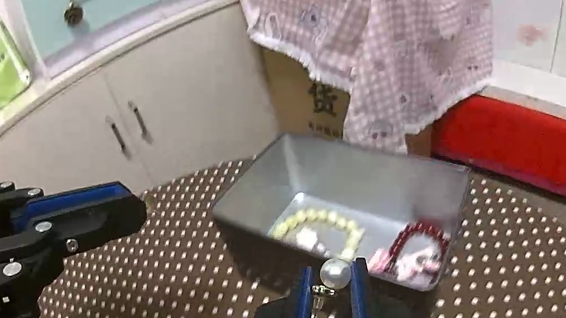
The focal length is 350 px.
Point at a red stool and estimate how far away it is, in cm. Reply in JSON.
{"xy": [543, 150], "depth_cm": 107.0}
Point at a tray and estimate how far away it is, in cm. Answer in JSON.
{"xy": [383, 191], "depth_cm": 25.9}
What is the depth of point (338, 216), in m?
0.28
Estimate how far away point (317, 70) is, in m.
0.82
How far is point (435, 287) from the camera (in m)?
0.16
